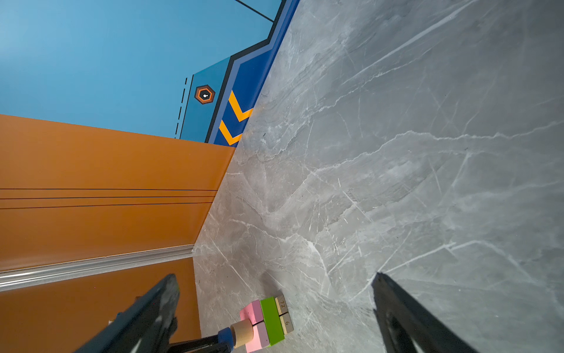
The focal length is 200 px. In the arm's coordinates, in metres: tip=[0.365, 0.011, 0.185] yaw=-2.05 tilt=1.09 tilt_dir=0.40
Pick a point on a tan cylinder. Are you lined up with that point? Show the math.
Tan cylinder: at (241, 329)
Going straight down, the gripper lands at: (422, 240)
Gap right in the image: about -0.233 m
Gap up in the image: about -0.154 m
Image right, in the arm's axes = (cos(yaw), sin(yaw)) = (cos(-2.05), sin(-2.05)) = (-0.461, -0.887)
Image up, in the arm's axes = (-sin(yaw), cos(yaw)) = (0.887, -0.461)
Move = gap right * image right + gap up * image up = -0.233 * (-0.461, -0.887) + (-0.154) * (0.887, -0.461) = (-0.029, 0.278) m
New position = tip + move = (0.365, 0.011) + (-0.029, 0.278) = (0.336, 0.289) m
Distance to move = sqrt((-0.029)^2 + 0.278^2) = 0.280 m
Lined up (within 0.02 m)? 0.280 >= 0.02, so no
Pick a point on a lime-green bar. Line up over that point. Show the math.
Lime-green bar: at (273, 324)
Going straight down, the gripper lands at: (422, 240)
Gap right in the image: about -0.214 m
Gap up in the image: about -0.154 m
Image right, in the arm's axes = (cos(yaw), sin(yaw)) = (cos(-2.05), sin(-2.05)) = (-0.461, -0.887)
Image up, in the arm's axes = (-sin(yaw), cos(yaw)) = (0.887, -0.461)
Move = gap right * image right + gap up * image up = -0.214 * (-0.461, -0.887) + (-0.154) * (0.887, -0.461) = (-0.038, 0.261) m
New position = tip + move = (0.365, 0.011) + (-0.038, 0.261) = (0.327, 0.272) m
Distance to move = sqrt((-0.038)^2 + 0.261^2) = 0.264 m
Lined up to begin with (within 0.02 m)? 0.264 >= 0.02, so no
